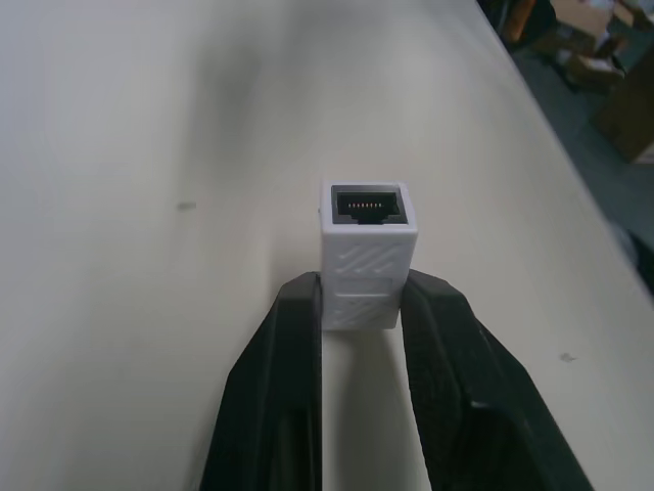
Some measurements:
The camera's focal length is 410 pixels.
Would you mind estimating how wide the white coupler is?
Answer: 1.9 centimeters
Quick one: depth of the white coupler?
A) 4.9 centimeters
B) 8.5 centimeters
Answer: B
